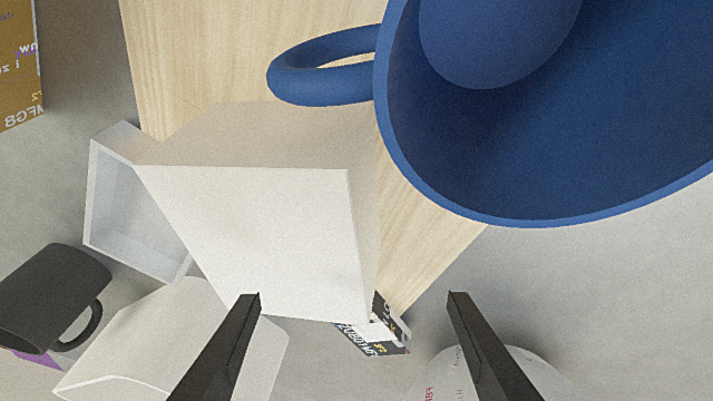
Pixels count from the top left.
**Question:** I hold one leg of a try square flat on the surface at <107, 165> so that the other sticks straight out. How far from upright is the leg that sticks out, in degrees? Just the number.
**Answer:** 90

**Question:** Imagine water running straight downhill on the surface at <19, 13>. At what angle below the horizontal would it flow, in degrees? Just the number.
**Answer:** 90

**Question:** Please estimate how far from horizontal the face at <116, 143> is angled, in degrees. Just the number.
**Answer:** 90

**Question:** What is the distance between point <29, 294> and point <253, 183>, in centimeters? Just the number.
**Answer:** 31.8

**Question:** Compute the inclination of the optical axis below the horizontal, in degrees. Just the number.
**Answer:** 49

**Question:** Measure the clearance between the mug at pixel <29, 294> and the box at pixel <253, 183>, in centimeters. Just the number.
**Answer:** 22.5

